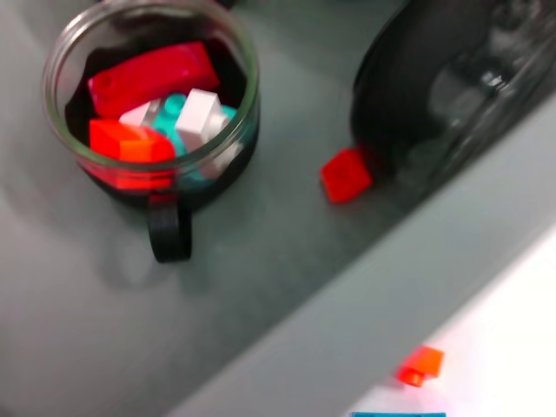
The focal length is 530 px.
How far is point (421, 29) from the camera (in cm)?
16.7
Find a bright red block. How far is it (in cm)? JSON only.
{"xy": [176, 69], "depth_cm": 20.8}
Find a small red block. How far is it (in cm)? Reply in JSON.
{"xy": [346, 177], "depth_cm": 21.2}
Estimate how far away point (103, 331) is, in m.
0.204
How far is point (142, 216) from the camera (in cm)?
22.1
